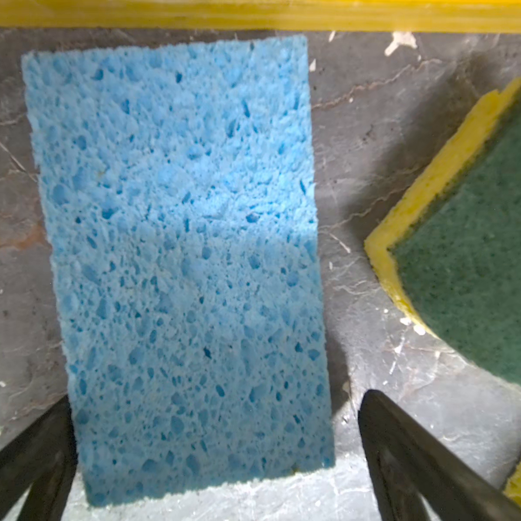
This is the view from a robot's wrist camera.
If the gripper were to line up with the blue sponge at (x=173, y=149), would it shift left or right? Left, no doubt.
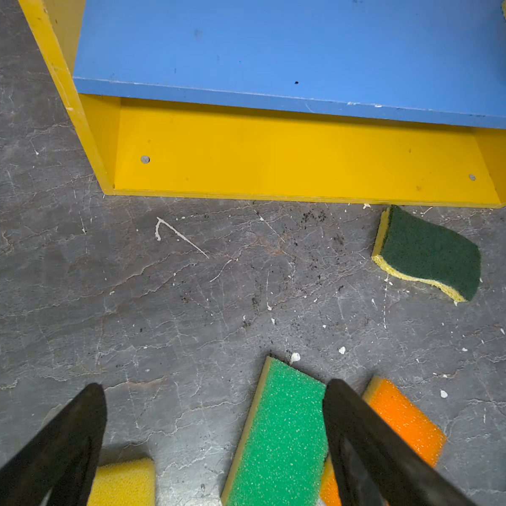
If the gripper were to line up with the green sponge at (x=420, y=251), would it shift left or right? Right, no doubt.
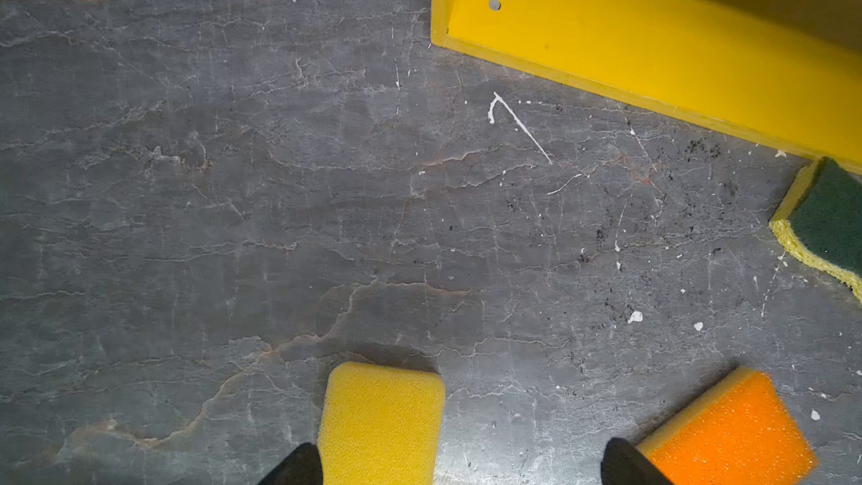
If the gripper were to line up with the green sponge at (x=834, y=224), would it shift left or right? Right, no doubt.
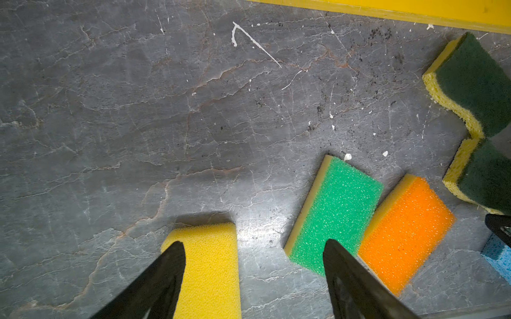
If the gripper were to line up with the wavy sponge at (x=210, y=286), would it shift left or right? Left, no doubt.
